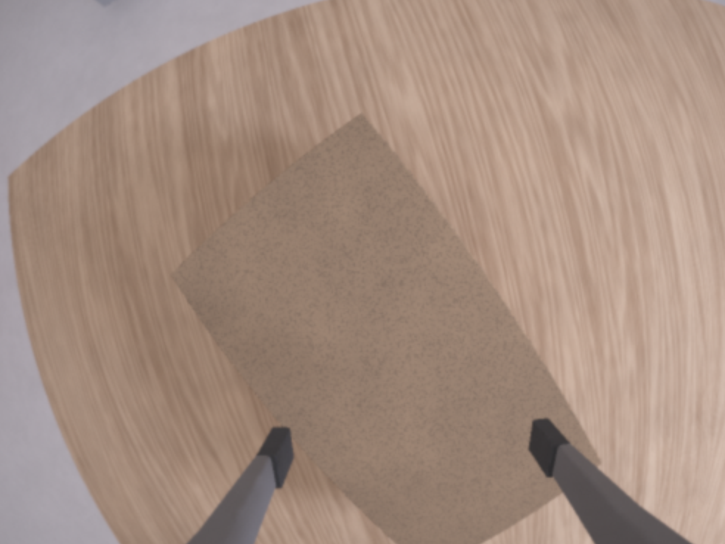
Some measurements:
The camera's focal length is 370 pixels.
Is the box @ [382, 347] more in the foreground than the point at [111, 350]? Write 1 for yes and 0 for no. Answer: 1
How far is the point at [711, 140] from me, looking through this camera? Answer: 9.0 inches.
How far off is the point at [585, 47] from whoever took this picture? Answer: 9.4 inches.
